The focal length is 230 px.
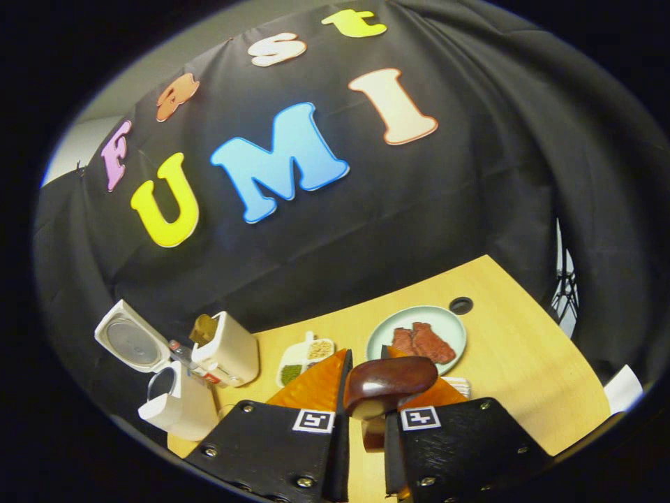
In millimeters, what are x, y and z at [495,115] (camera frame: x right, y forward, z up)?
(447, 410, 466)

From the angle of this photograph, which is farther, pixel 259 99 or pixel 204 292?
pixel 204 292

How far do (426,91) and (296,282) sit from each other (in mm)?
784

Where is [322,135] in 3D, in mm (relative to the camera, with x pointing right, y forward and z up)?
(-43, 540, 358)

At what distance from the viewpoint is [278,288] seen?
2.384ft

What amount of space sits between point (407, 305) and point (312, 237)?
1.138 feet

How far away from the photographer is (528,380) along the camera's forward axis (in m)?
0.192

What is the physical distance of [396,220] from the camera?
61.9cm

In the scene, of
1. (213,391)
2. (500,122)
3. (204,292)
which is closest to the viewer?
(500,122)

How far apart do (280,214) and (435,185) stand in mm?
452

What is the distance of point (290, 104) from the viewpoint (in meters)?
0.500

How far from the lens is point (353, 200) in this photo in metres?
0.610

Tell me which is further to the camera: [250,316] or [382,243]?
[250,316]

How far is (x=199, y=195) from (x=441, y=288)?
2.530 feet

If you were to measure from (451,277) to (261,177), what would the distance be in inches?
24.02

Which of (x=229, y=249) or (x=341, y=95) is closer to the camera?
(x=341, y=95)

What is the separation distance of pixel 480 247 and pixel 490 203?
17.2 centimetres

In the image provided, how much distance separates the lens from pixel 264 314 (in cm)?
76.7

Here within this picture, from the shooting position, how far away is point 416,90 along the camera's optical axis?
44.7 cm

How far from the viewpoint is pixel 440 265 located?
26.04 inches

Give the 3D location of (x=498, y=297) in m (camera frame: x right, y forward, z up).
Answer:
(0.349, 0.379, -0.112)

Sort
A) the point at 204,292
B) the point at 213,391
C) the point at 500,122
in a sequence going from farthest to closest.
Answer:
the point at 204,292
the point at 213,391
the point at 500,122

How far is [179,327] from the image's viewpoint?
796 mm
